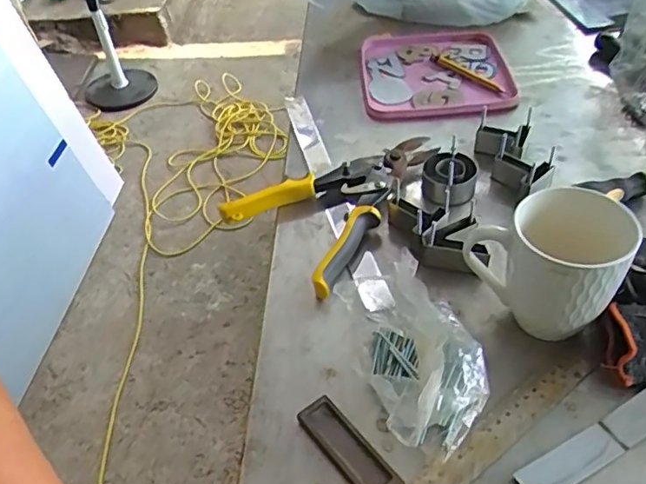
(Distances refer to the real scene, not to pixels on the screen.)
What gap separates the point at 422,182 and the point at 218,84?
1.700m

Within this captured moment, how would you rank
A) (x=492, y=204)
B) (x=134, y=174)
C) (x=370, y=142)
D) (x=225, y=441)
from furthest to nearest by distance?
(x=134, y=174) > (x=225, y=441) > (x=370, y=142) > (x=492, y=204)

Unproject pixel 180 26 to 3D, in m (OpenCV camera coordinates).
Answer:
(-0.611, -0.920, 2.487)

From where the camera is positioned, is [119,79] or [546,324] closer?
[546,324]

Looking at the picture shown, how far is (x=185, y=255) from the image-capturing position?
1.627 meters

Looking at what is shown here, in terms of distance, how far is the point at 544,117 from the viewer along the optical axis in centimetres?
70.5

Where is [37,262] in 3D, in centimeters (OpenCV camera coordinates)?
(-73.4, 5.4, 149.6)

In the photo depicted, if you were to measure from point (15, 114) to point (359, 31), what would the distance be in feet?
3.472

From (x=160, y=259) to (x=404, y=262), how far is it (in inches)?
51.20

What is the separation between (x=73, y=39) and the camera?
2.377m

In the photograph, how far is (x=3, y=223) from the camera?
4.772ft

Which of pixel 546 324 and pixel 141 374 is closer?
pixel 546 324

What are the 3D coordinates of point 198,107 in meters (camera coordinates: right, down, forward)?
(-0.453, -0.490, 2.116)

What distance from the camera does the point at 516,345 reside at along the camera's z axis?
0.474m

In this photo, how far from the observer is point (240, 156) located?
6.411 ft

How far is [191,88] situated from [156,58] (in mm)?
243

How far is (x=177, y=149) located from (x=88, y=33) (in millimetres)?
813

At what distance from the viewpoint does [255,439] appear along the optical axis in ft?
1.418

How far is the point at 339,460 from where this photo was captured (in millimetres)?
410

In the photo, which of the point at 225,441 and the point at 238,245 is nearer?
the point at 225,441

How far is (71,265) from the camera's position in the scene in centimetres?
159.0

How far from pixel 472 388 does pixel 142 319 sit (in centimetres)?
123.3

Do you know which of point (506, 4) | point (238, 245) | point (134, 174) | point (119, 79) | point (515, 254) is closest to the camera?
point (515, 254)
